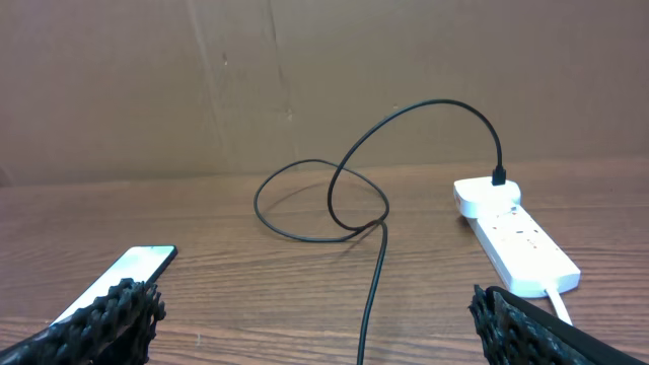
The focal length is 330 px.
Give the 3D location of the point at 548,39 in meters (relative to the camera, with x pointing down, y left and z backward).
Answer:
(-0.214, -0.341, -0.491)

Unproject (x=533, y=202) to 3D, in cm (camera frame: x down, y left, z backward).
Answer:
(3.0, -29.3, -45.2)

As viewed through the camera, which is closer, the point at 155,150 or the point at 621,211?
the point at 621,211

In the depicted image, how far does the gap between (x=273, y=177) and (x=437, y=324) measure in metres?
0.42

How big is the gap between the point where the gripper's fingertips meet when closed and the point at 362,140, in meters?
0.26

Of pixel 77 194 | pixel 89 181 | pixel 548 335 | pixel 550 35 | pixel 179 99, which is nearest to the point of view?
pixel 548 335

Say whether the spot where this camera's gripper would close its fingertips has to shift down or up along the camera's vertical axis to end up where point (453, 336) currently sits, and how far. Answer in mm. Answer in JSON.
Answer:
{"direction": "down", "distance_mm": 100}

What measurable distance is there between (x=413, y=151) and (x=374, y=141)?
0.07 metres

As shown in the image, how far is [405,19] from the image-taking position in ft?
1.68

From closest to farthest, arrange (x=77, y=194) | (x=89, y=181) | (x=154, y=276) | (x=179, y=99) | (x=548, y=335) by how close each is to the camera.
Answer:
(x=548, y=335), (x=154, y=276), (x=179, y=99), (x=77, y=194), (x=89, y=181)

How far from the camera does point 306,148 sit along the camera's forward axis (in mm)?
638

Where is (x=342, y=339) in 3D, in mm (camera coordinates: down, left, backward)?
(142, -19, -295)

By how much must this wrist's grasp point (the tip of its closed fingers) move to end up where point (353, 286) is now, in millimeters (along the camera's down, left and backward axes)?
(78, -34, -258)

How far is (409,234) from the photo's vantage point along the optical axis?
1.387ft

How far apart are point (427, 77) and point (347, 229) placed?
30.5 cm

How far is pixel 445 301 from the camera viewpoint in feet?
1.04

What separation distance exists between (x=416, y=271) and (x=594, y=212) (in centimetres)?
25.4

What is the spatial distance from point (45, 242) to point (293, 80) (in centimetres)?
48.6

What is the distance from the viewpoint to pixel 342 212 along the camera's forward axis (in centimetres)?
49.4

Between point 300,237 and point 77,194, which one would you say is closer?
point 300,237

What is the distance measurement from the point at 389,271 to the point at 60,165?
830mm

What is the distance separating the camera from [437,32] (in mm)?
513

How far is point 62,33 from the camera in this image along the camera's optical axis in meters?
0.63

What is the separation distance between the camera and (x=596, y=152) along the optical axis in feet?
1.81

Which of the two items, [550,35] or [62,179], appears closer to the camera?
[550,35]

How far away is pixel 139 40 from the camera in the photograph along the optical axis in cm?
60.4

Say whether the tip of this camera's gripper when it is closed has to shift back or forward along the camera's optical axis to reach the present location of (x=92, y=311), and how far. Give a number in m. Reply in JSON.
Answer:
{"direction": "back", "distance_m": 0.023}
